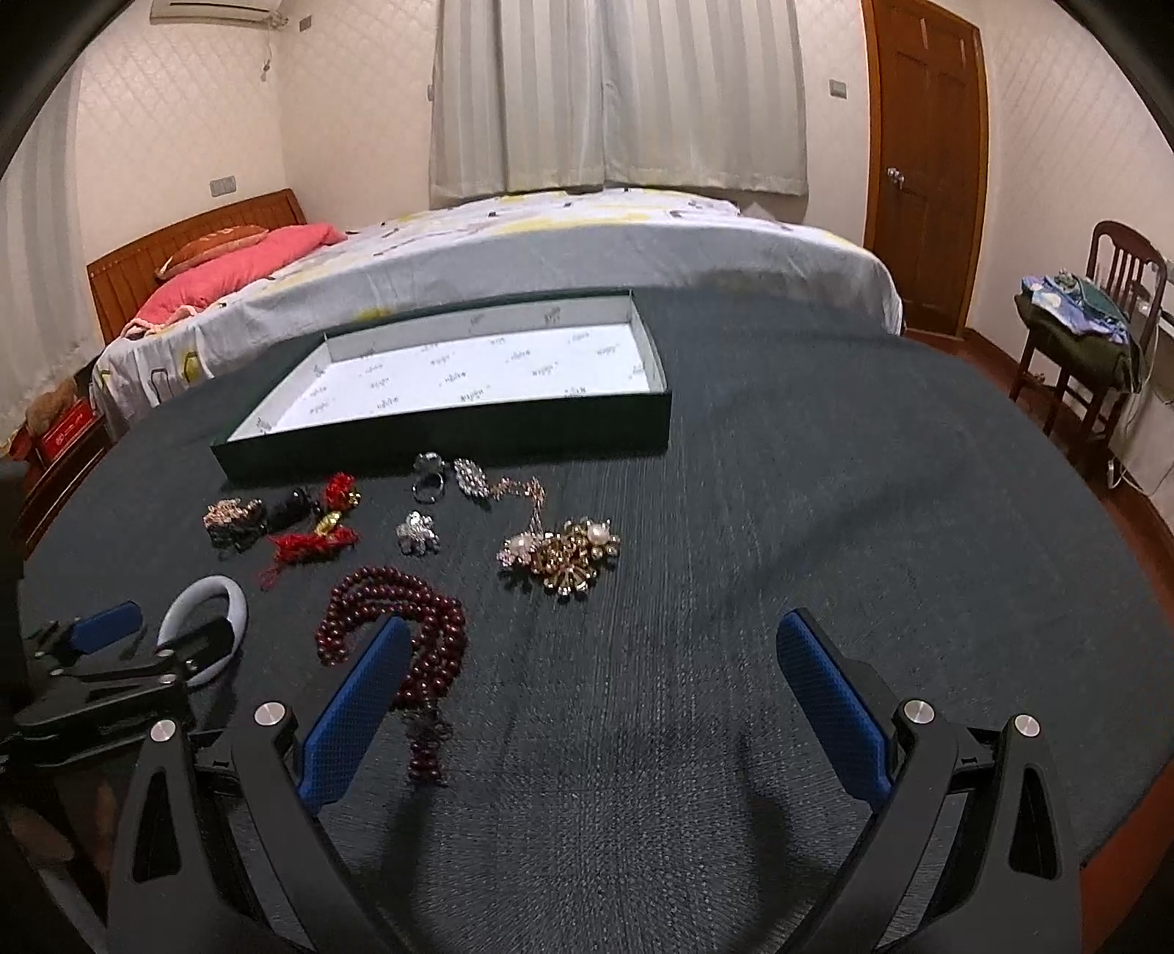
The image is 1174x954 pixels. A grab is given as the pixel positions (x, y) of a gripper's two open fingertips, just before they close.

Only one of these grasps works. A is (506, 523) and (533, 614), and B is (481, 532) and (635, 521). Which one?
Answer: A

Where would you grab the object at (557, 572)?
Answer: [[478, 564], [641, 543]]

